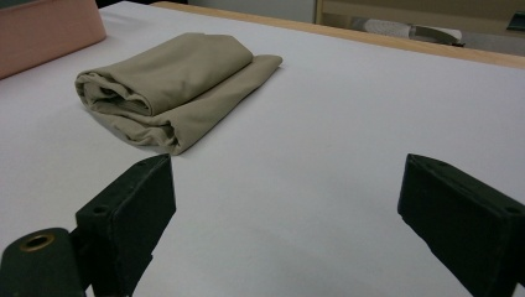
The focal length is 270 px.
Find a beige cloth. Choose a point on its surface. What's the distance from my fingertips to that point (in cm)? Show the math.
Where the fingertips would meet: at (283, 164), depth ≈ 11.2 cm
Beige cloth: at (162, 94), depth ≈ 24.3 cm
Forward = object depth - fingertip depth = 24.3 - 11.2 = 13.1 cm
Right of the fingertips ≈ -9.8 cm
Down from the fingertips ≈ -5.5 cm
Straight-line distance = √(forward² + right² + down²) = √(13.1² + (-9.8)² + (-5.5)²) = 17.3 cm
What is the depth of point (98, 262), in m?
0.063
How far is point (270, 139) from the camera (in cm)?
23.4
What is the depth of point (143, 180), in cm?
7.6
